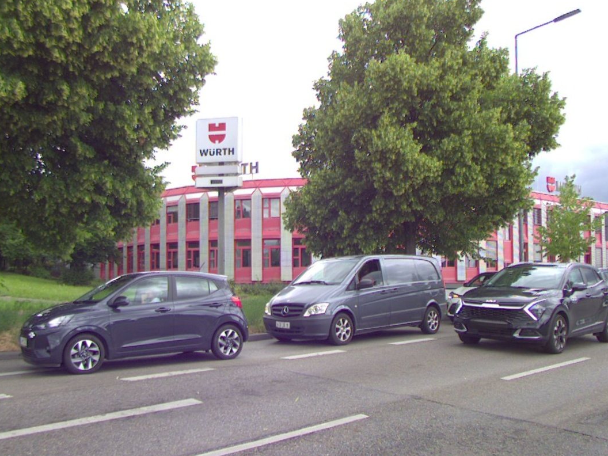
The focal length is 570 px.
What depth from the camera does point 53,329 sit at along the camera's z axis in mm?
7702

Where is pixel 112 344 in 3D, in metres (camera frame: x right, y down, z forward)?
(-2.84, 1.66, 8.18)

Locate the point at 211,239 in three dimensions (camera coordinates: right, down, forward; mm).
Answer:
(-6827, 792, 41486)

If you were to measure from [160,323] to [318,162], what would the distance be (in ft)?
45.8

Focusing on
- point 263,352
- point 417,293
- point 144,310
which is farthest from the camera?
point 417,293

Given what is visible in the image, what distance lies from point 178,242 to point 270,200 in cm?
811

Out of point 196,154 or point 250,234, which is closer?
point 196,154

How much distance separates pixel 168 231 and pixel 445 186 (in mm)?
29742

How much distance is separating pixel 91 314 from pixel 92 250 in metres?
35.7

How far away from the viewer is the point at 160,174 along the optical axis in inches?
493

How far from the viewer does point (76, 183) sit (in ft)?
36.4

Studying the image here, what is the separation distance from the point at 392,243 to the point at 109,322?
47.8ft

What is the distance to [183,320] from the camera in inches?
350

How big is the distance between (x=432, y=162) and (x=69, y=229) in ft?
32.2

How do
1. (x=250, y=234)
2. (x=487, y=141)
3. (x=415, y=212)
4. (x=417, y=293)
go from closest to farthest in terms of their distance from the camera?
(x=417, y=293) < (x=487, y=141) < (x=415, y=212) < (x=250, y=234)

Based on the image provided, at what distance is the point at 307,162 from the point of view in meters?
23.1

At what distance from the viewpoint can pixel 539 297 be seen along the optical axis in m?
10.6

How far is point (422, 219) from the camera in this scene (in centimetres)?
2039

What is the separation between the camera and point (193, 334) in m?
9.01

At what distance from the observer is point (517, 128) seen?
1871cm

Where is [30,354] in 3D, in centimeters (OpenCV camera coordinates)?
(-401, 178, 797)

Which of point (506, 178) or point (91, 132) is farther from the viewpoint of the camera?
point (506, 178)

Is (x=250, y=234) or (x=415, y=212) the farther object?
(x=250, y=234)
